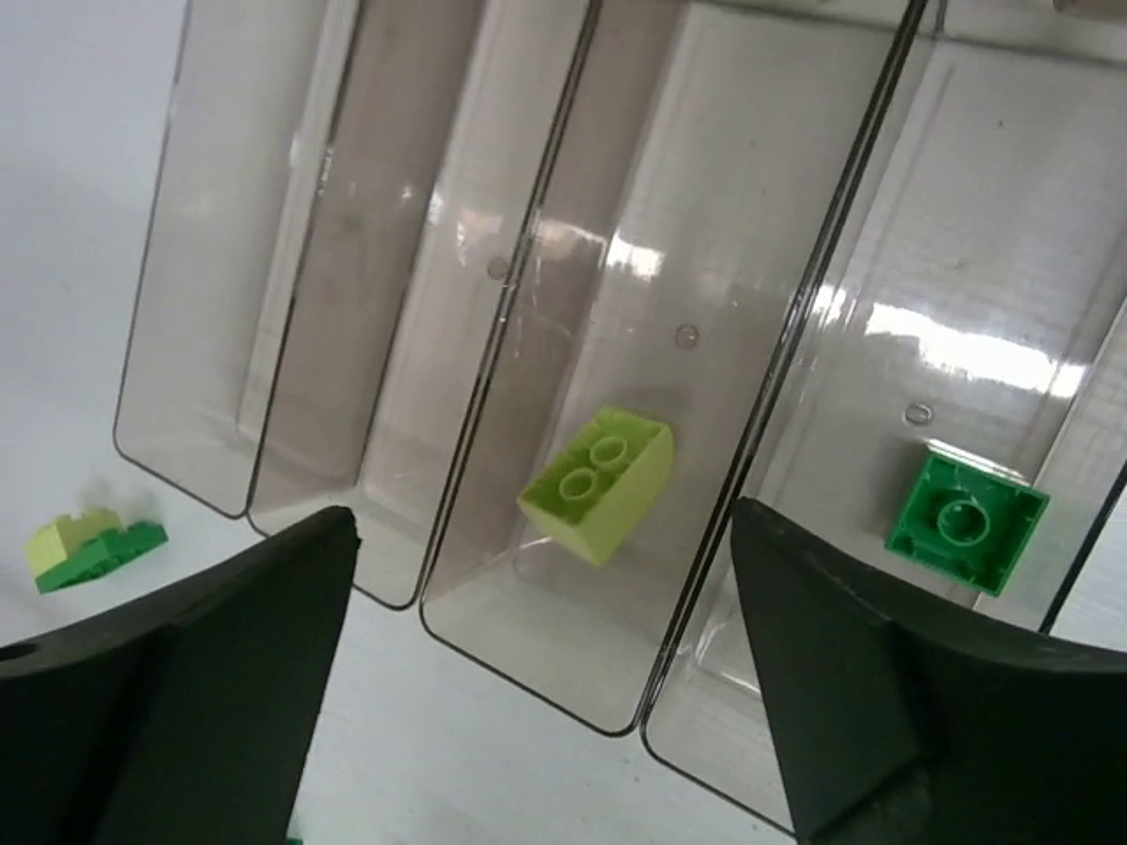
For the yellow-green lego located at (64, 536) to be centred across the width of the image, it must move to the right.
toward the green lego located at (601, 484), the camera-relative depth direction for the yellow-green lego located at (64, 536): closer
The yellow-green lego located at (64, 536) lies, in relation to the green lego located at (601, 484), on the left side of it in the image.
